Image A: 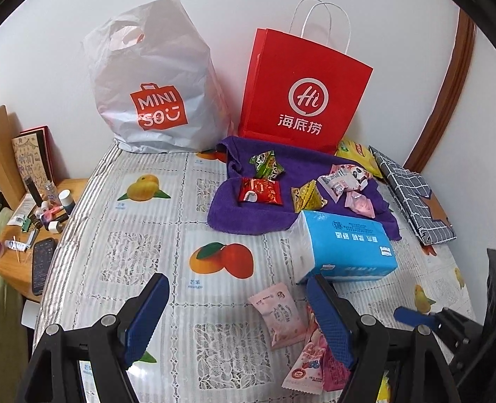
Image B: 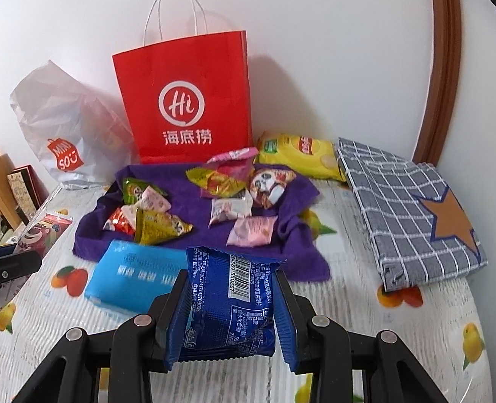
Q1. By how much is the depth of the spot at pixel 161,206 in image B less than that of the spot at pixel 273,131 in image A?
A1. 6.6 centimeters

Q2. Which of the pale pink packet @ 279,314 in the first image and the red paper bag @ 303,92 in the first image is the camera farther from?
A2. the red paper bag

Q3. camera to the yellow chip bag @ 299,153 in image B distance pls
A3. 44.6 centimeters

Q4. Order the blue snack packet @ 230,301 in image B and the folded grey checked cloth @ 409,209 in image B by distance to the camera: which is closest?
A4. the blue snack packet

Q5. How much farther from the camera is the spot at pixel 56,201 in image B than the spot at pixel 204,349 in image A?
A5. 24.5 centimeters

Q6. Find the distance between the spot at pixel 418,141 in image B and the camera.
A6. 48.5 centimeters

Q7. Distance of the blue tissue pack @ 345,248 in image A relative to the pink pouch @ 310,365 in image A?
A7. 14.8 centimeters

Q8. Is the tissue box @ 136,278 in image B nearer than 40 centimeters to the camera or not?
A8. yes

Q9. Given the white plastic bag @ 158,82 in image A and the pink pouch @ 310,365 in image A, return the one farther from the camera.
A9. the white plastic bag

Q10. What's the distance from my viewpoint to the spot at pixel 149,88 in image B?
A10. 34.4 centimeters

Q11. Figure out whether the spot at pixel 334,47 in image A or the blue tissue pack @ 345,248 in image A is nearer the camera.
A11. the blue tissue pack @ 345,248 in image A

